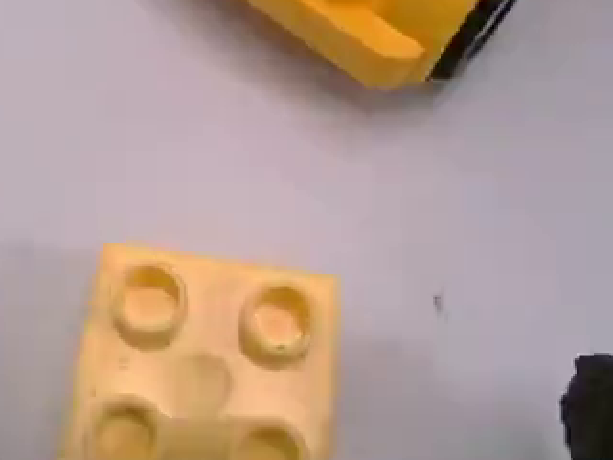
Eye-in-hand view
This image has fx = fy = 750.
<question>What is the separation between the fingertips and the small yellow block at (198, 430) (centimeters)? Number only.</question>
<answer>0.7</answer>
